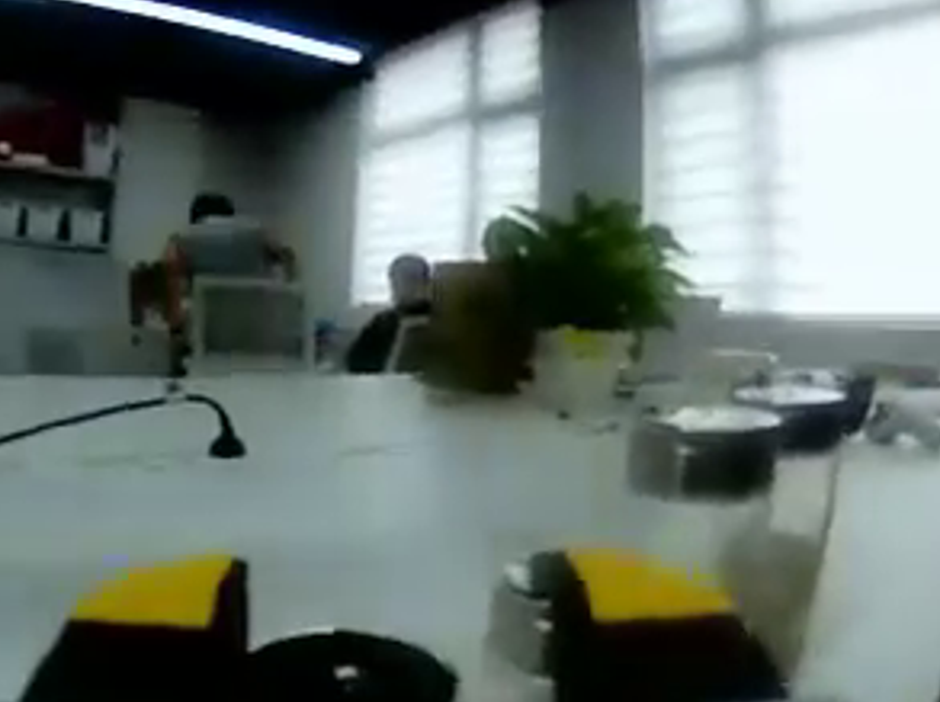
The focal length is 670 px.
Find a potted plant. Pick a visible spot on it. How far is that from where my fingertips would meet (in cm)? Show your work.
Where the fingertips would meet: pixel (390, 521), depth ≈ 12.4 cm
Potted plant: pixel (595, 280), depth ≈ 108.7 cm
Ahead = object depth - fingertip depth = 108.7 - 12.4 = 96.3 cm
Right of the fingertips ≈ 32.1 cm
Down from the fingertips ≈ -2.2 cm
Distance = sqrt(ahead^2 + right^2 + down^2) = sqrt(96.3^2 + 32.1^2 + (-2.2)^2) = 101.5 cm
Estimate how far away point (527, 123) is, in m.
3.532
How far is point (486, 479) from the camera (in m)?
0.604
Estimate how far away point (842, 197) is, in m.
2.134
